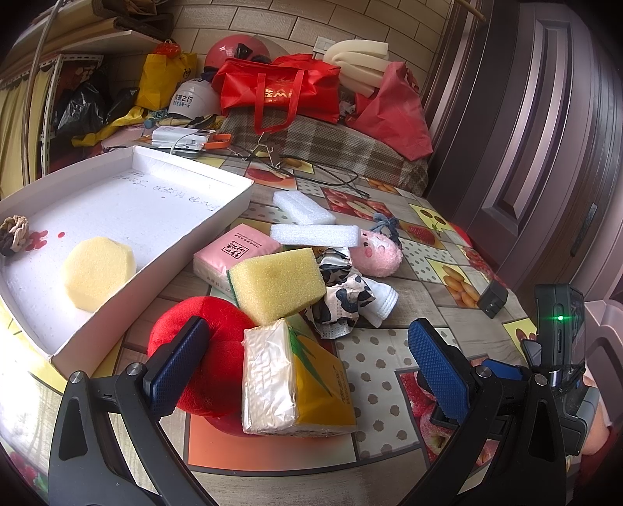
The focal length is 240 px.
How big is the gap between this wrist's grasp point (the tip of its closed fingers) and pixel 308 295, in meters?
0.027

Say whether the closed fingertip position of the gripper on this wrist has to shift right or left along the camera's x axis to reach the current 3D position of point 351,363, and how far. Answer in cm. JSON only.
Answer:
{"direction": "right", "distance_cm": 3.4}

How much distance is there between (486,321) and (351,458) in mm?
303

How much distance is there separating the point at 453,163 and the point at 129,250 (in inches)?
38.02

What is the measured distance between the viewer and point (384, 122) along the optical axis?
0.663 meters

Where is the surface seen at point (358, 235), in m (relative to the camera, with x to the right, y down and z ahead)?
(0.046, -0.018, 0.218)

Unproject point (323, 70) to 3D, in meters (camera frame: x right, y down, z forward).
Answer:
(0.046, -0.574, 0.586)

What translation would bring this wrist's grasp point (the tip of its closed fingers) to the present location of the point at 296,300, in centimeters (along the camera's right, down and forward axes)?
(-0.7, -0.6, 1.9)

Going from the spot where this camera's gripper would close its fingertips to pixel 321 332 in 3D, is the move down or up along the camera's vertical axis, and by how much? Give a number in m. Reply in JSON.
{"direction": "down", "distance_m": 0.027}

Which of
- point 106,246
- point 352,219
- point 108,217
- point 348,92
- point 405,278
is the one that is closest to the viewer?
point 106,246

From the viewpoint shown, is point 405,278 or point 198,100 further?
point 198,100

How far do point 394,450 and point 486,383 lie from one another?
0.112 metres

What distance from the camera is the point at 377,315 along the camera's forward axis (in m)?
0.199

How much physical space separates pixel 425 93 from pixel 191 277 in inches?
44.55

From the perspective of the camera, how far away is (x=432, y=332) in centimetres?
9.0

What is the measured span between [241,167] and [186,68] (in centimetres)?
62.0

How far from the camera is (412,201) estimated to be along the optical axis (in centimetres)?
63.1

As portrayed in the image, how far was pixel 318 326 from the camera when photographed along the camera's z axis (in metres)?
0.183

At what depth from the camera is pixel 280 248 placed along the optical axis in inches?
8.98

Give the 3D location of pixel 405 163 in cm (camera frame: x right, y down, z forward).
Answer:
(32.5, -30.7, 71.7)

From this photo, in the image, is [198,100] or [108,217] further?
[198,100]

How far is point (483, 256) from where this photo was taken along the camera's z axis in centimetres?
69.5

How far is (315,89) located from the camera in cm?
58.7

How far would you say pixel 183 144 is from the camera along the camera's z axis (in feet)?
1.468

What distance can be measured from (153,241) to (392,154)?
0.737m

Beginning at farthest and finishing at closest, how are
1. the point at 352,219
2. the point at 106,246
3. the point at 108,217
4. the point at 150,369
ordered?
the point at 352,219, the point at 108,217, the point at 106,246, the point at 150,369

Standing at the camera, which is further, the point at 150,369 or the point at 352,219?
the point at 352,219
